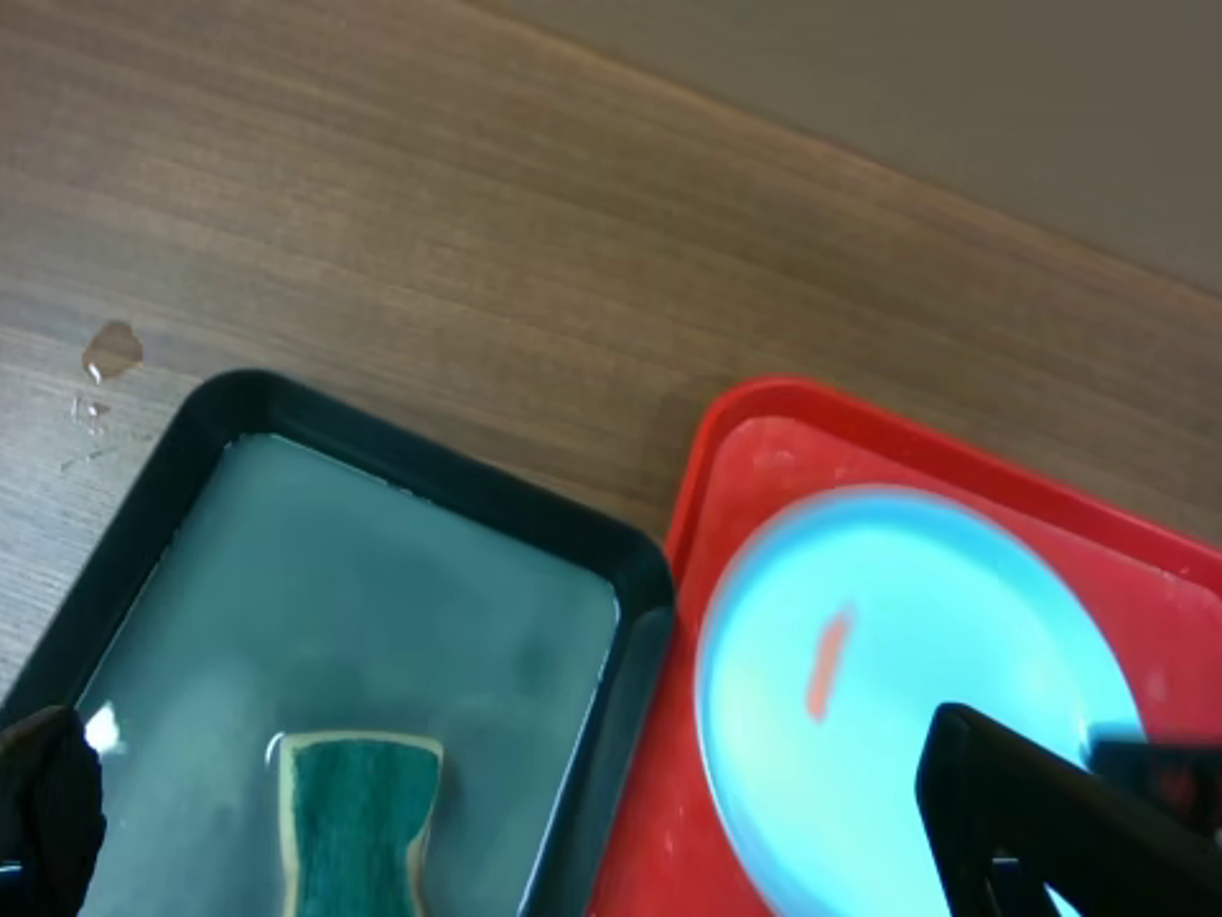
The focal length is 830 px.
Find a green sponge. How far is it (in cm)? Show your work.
Location: (360, 775)
Edge pixels: (281, 824), (428, 824)
Apparent size = 428 - 281 = 147 px
Actual size ≈ 4.7 cm
Distance from the camera = focal length × actual size / apparent size = 830 × 4.7 / 147 = 26.5 cm
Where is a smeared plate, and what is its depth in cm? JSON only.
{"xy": [892, 612], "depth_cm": 34.5}
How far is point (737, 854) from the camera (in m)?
0.301
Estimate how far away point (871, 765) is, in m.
0.320
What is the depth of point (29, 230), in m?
0.342
